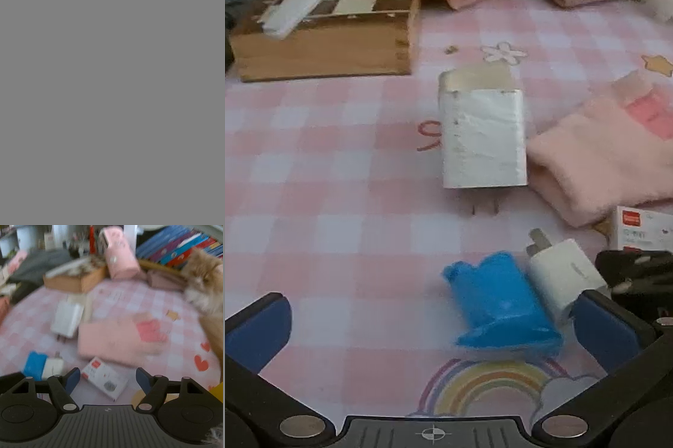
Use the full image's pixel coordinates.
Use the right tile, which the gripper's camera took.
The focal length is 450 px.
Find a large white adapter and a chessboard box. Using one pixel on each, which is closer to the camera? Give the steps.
Large white adapter: at (482, 137), depth ≈ 22.6 cm
Chessboard box: at (338, 20), depth ≈ 31.2 cm
Compare the depths: 22.6 < 31.2
Closer: large white adapter
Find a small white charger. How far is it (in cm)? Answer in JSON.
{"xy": [566, 269], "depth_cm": 18.7}
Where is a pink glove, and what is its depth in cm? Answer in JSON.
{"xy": [619, 149], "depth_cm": 25.1}
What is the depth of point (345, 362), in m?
0.186
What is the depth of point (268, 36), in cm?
29.3
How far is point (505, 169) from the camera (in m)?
0.228
